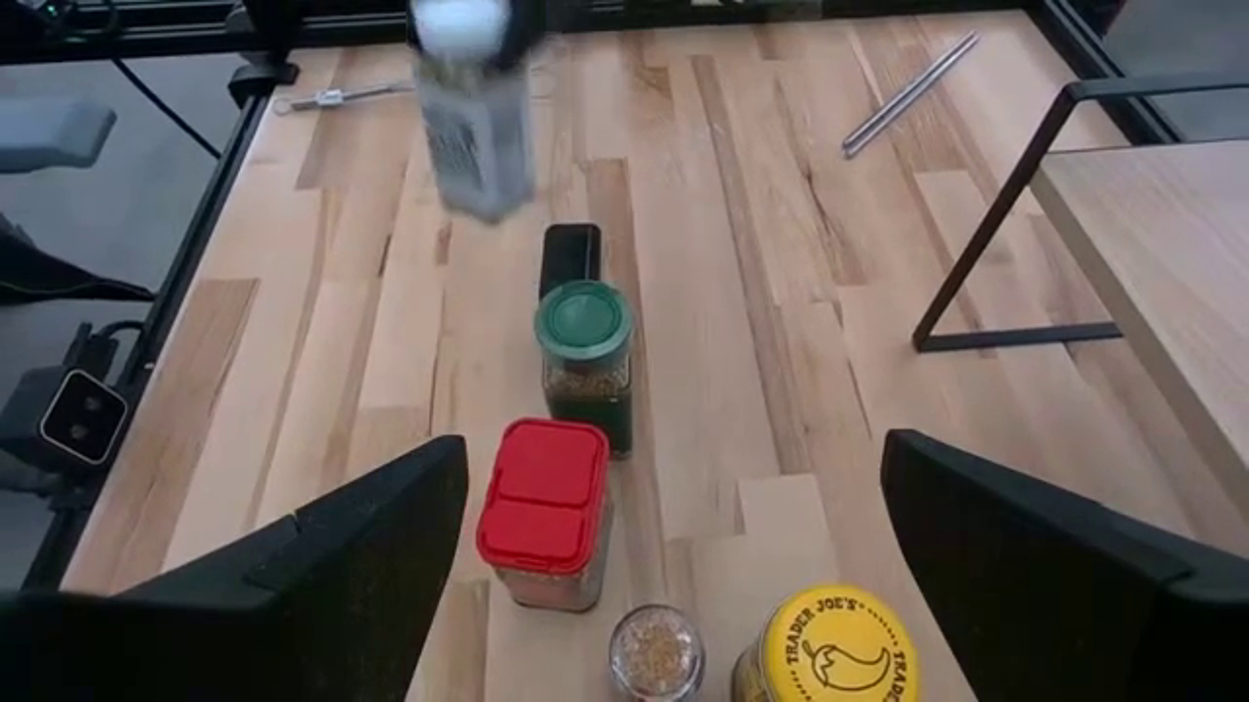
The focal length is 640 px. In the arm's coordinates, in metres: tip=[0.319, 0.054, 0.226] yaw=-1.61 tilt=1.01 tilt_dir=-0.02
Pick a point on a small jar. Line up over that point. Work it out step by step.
Small jar: at (656, 656)
Spot straight below the gripper: (661, 670)
Gap right in the image ≈ -0.002 m
Gap up in the image ≈ 0.005 m
Image right, in the arm's axes = (cos(yaw), sin(yaw)) = (cos(-1.61), sin(-1.61)) = (-0.039, -0.999)
Image up, in the arm's axes = (-sin(yaw), cos(yaw)) = (0.999, -0.039)
Move = gap right × image right + gap up × image up = -0.002 × (-0.039, -0.999) + 0.005 × (0.999, -0.039) = (0.005, 0.002) m
Target = tip + move = (0.319, 0.054) + (0.005, 0.002) = (0.324, 0.056) m
Distance to move = √(0.005² + 0.002²) = 0.005 m
Lined up to begin with (within 0.02 m)? 0.005 < 0.02, so yes
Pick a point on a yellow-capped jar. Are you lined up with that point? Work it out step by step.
Yellow-capped jar: at (830, 654)
Spot straight below the gripper: (661, 670)
Gap right in the image ≈ 0.052 m
Gap up in the image ≈ -0.005 m (measured parallel to the ground, though from here the point appears above the landing spot)
Image right, in the arm's axes = (cos(yaw), sin(yaw)) = (cos(-1.61), sin(-1.61)) = (-0.039, -0.999)
Image up, in the arm's axes = (-sin(yaw), cos(yaw)) = (0.999, -0.039)
Move = gap right × image right + gap up × image up = 0.052 × (-0.039, -0.999) + (-0.005) × (0.999, -0.039) = (-0.007, -0.052) m
Target = tip + move = (0.319, 0.054) + (-0.007, -0.052) = (0.312, 0.002) m
Distance to move = √((-0.007)² + (-0.052)²) = 0.052 m
Lined up (within 0.02 m)? 0.052 ≥ 0.02, so no
